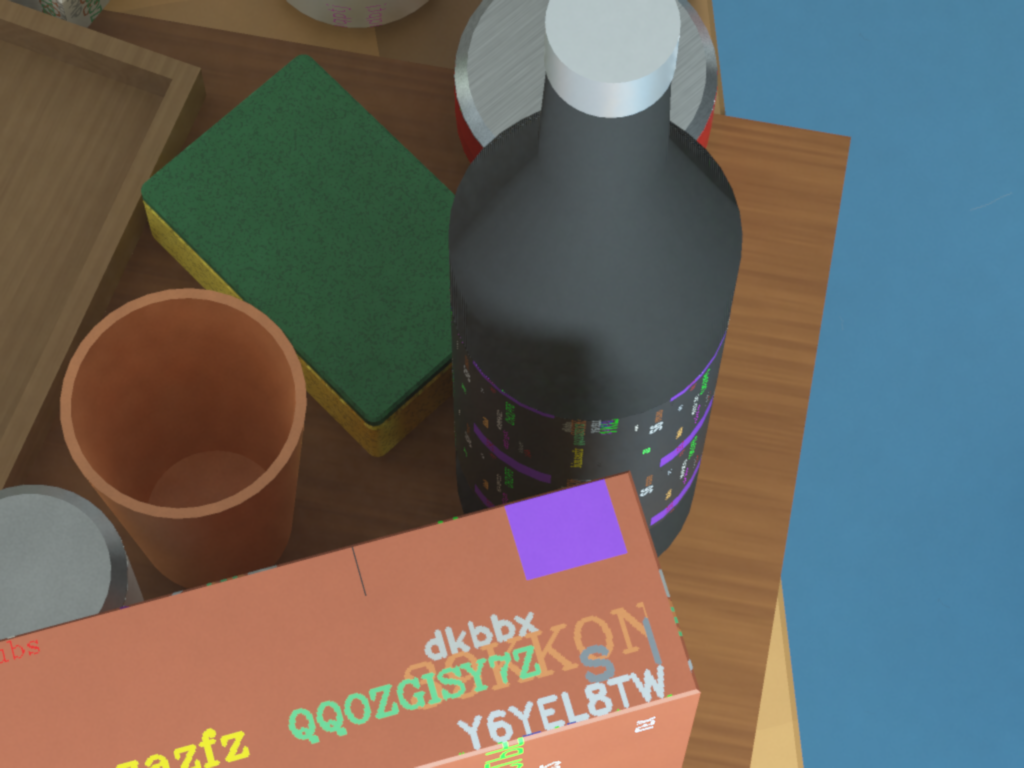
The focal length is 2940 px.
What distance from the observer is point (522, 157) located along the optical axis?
0.718 metres

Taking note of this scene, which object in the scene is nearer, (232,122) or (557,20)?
(557,20)

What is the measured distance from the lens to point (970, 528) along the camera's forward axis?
175.2 centimetres

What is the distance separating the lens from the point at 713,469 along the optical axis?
933mm

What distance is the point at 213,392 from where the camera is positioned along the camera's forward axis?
89.3 centimetres

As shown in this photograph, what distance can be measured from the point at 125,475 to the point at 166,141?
121 millimetres

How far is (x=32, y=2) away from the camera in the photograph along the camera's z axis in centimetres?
97.6

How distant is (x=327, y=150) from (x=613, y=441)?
0.612 ft

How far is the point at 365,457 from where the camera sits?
933 millimetres

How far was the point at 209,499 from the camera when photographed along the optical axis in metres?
0.924

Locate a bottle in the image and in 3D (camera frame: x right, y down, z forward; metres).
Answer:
[592, 277], at (0.020, -0.026, 0.721)

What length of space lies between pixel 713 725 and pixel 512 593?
0.763 ft

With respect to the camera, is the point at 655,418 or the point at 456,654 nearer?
the point at 456,654

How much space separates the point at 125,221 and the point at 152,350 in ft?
0.297

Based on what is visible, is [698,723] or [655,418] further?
[698,723]

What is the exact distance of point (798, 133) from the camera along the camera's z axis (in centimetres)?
97.5

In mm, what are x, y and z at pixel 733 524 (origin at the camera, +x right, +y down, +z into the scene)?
(70, 44, 926)

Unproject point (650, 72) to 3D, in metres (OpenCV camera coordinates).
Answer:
(0.030, -0.069, 0.647)
